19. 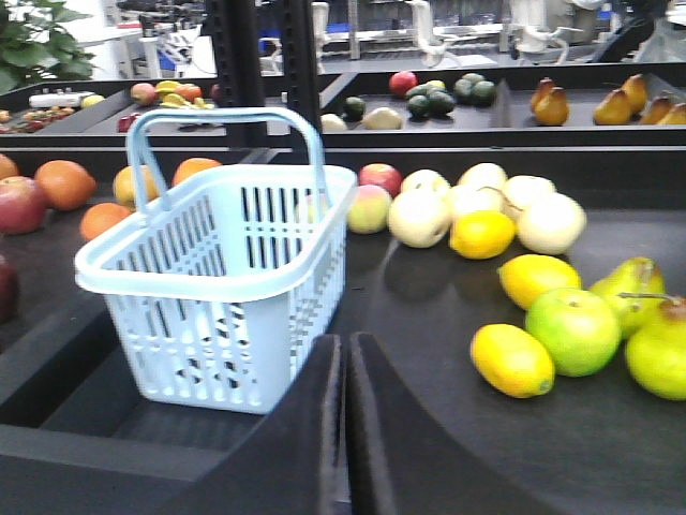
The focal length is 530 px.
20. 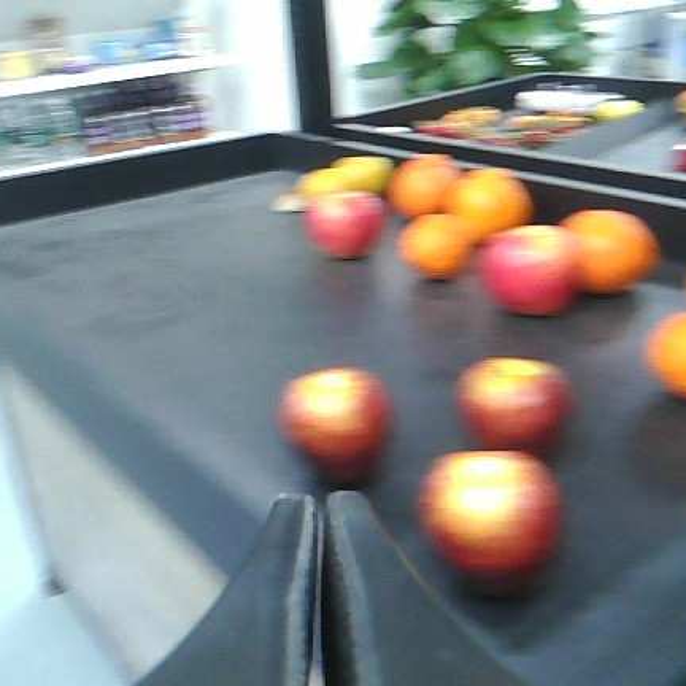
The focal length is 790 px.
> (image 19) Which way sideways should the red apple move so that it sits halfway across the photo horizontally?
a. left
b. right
b. right
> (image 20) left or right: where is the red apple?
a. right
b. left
a. right
